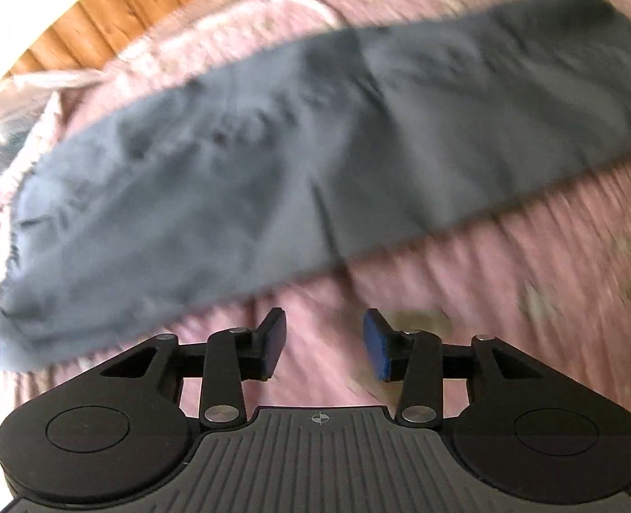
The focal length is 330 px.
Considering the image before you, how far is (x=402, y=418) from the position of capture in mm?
59

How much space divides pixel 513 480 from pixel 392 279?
0.469 ft

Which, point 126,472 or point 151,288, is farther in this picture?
point 151,288

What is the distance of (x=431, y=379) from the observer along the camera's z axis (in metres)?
0.072

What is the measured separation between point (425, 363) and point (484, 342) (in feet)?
0.074

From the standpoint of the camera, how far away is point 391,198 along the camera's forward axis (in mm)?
198

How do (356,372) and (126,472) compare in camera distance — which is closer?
(126,472)

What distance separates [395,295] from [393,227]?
0.134 feet

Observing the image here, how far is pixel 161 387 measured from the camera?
0.222ft

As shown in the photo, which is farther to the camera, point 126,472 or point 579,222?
point 579,222

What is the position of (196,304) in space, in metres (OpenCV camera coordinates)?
(-0.079, 0.031, 0.209)

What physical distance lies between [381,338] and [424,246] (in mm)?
98

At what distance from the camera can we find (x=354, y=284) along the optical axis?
0.603 feet

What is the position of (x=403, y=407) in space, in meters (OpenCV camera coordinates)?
(0.018, 0.031, 0.062)

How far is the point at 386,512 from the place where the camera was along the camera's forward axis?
0.123 ft

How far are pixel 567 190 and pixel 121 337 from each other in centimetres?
33.0

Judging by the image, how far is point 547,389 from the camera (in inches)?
2.30

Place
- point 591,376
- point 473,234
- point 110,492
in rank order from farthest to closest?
point 473,234 > point 591,376 > point 110,492

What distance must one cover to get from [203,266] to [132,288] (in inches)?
2.73

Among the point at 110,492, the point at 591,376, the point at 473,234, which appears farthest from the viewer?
the point at 473,234

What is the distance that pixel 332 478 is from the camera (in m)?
0.045

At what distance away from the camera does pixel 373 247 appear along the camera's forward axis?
7.45 inches

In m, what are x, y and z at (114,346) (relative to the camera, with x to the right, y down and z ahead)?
(-0.154, 0.067, 0.215)
